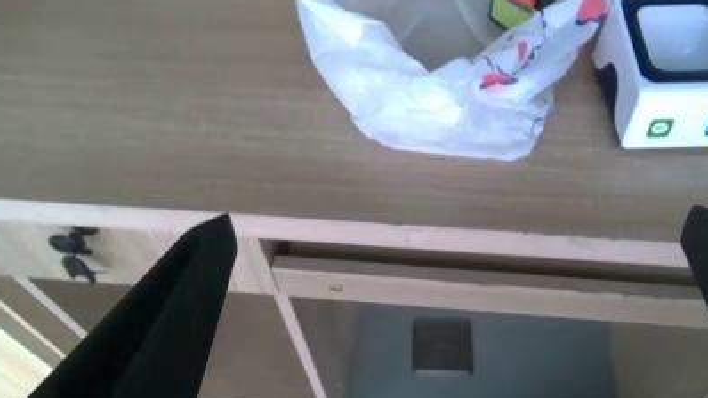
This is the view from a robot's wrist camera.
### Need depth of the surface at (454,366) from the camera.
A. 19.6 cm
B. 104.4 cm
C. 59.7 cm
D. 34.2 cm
B.

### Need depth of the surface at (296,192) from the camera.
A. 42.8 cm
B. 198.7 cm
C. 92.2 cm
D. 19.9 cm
A.

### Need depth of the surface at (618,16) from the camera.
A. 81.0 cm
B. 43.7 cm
B.

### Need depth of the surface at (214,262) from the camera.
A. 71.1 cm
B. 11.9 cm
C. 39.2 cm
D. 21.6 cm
B.

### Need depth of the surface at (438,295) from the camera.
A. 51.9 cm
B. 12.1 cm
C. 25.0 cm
A.

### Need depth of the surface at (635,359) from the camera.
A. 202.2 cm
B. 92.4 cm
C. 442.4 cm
B.

